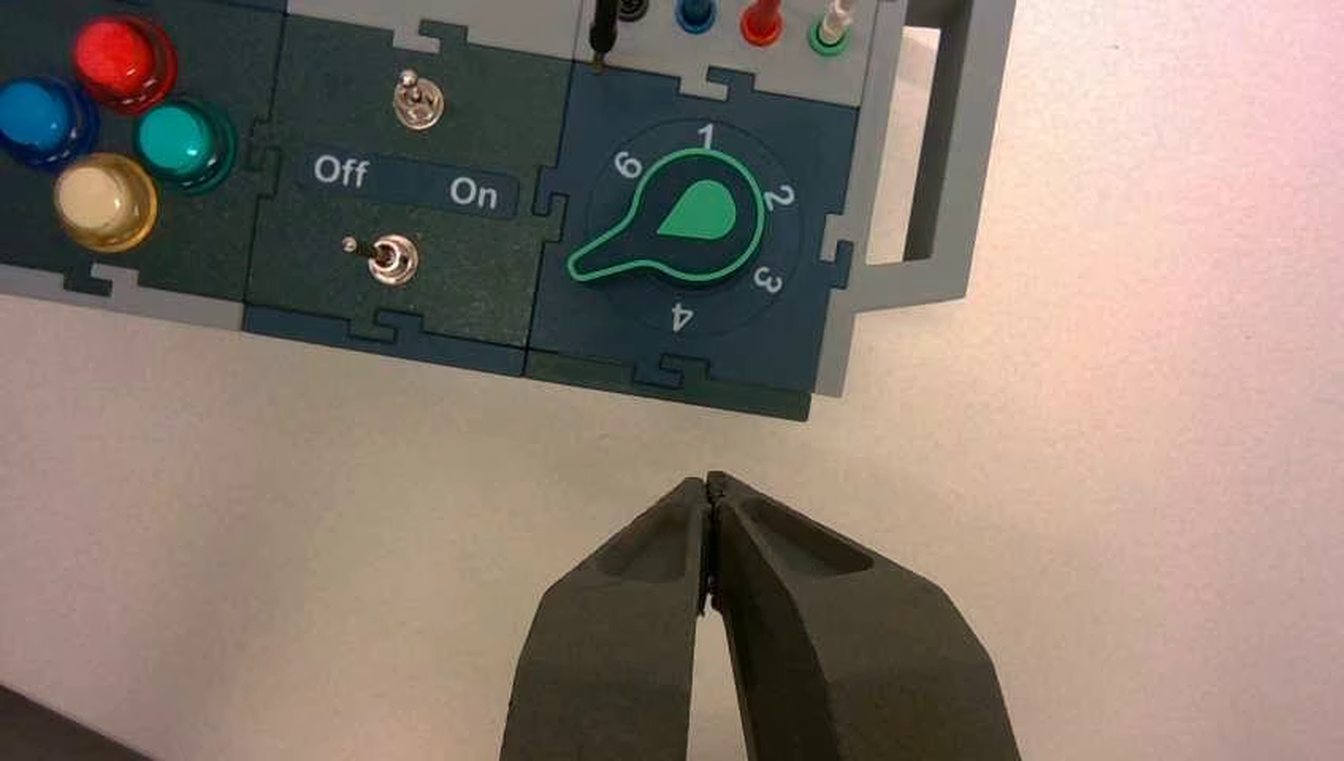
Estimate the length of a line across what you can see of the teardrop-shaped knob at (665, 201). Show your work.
Physical span ≈ 3.7 cm
Edges: (665, 274), (666, 155)
Apparent span = √((666 - 665)² + (274 - 155)²) = 119 px
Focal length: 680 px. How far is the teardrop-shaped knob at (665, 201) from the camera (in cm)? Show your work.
Distance from the camera = focal length · physical span / apparent span = 680 · 3.7 / 119 = 21.1 cm
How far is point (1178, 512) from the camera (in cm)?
32.2
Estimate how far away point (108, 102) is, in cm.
22.7
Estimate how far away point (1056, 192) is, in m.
0.32
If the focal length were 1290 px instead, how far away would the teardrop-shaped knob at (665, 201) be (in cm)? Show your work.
Distance from the camera = focal length · physical span / apparent span = 1290 · 3.7 / 119 = 40.1 cm
